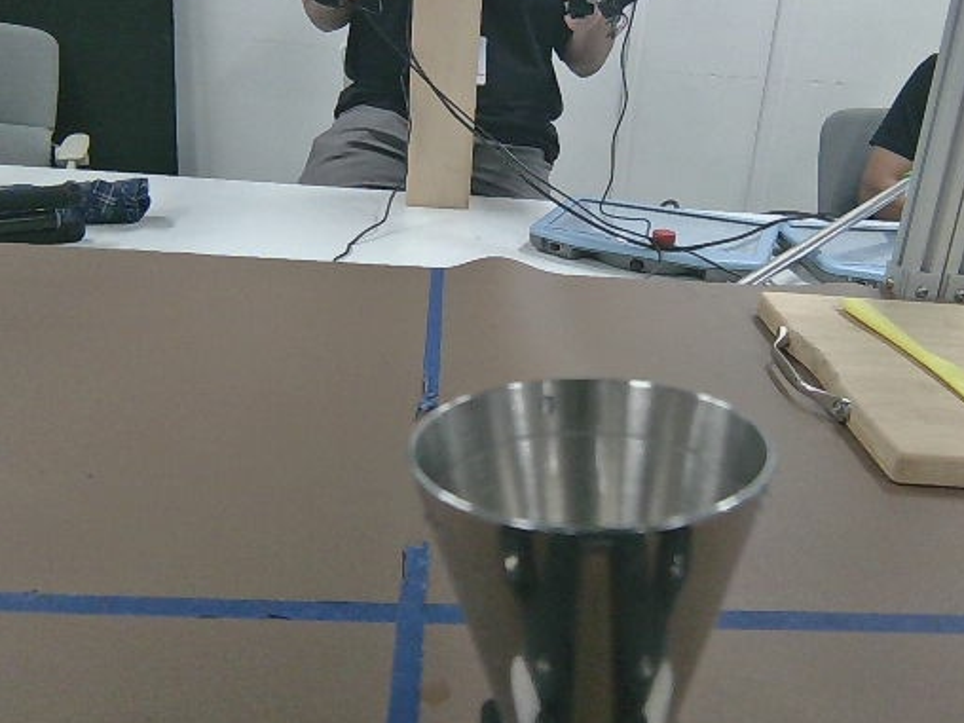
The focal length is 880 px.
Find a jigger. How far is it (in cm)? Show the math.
Position in the image: (600, 606)
Edge pixels: (443, 554), (737, 554)
Apparent size = 737 - 443 = 294 px
True size ≈ 6.1 cm
Depth = focal length * true size / apparent size = 880 * 6.1 / 294 = 18.3 cm
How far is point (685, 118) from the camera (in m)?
2.586
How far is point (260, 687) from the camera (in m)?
0.281
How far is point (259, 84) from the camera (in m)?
2.444
